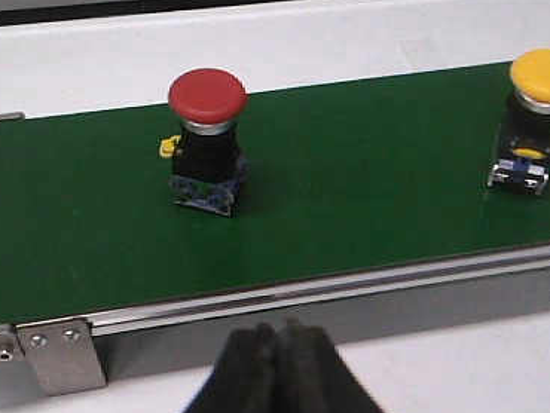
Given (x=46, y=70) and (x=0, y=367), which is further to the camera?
(x=46, y=70)

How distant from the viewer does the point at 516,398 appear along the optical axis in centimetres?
40.4

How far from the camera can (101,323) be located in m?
0.36

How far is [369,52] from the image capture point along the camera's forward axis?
23.85 inches

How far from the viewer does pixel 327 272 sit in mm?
373

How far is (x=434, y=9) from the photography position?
25.38 inches

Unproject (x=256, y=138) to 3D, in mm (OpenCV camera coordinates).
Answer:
(-11, -41, 438)

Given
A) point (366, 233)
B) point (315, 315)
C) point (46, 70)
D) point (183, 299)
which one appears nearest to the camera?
point (183, 299)

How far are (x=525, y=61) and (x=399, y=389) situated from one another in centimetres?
18.9

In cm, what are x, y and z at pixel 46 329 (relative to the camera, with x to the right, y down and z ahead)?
(-11.1, 5.9, 35.5)

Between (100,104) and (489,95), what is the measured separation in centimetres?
28.7

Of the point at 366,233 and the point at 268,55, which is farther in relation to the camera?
the point at 268,55

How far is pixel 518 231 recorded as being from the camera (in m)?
0.39

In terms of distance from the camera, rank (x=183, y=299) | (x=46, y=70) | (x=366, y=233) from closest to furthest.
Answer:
(x=183, y=299) → (x=366, y=233) → (x=46, y=70)

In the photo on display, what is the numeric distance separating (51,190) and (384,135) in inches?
7.75

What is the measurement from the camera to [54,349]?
1.208ft

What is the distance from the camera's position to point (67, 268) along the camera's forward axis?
14.77 inches

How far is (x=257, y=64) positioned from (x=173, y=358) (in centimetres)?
27.2

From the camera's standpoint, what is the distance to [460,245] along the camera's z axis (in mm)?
385

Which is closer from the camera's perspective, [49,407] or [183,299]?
[183,299]

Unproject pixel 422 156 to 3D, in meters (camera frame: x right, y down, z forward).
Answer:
(0.087, -0.029, 0.429)

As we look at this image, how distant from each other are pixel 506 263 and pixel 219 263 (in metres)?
0.15

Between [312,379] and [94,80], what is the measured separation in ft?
1.70
